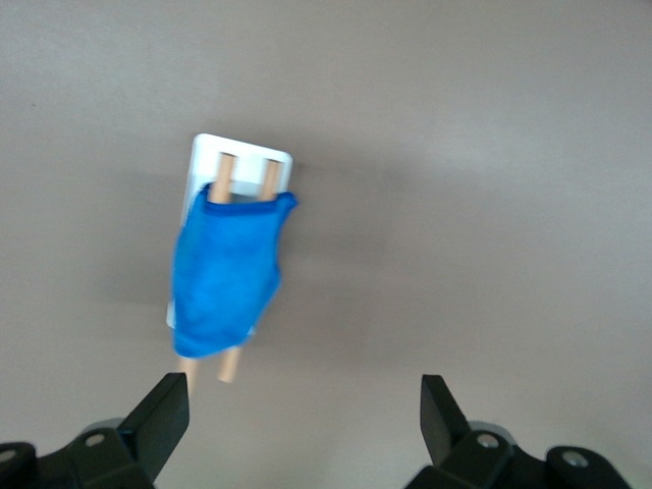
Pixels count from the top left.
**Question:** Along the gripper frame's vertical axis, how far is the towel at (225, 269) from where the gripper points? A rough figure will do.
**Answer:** The up/down move of the end effector in its own frame that lines it up with the towel at (225, 269) is 3 cm up.

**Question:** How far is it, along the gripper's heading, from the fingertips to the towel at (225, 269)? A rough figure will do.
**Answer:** 19 cm forward.

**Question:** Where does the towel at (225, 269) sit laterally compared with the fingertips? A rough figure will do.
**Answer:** For the towel at (225, 269): 8 cm to the left.

